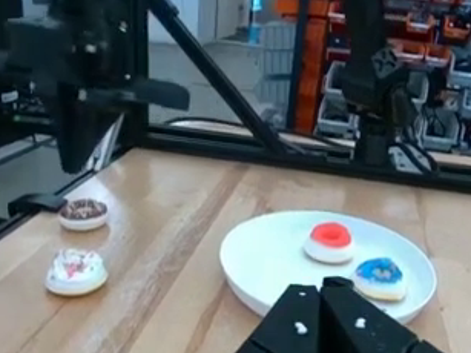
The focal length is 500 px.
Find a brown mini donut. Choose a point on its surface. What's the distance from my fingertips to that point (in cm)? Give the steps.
Where the fingertips would meet: at (318, 297), depth ~ 10.9 cm
Brown mini donut: at (85, 211), depth ~ 50.5 cm
Forward = object depth - fingertip depth = 50.5 - 10.9 = 39.6 cm
Right of the fingertips ~ -19.7 cm
Down from the fingertips ~ -1.9 cm
Distance = sqrt(forward**2 + right**2 + down**2) = sqrt(39.6**2 + (-19.7)**2 + (-1.9)**2) = 44.3 cm
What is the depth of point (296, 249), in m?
0.497
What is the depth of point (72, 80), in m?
0.396
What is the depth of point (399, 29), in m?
2.048
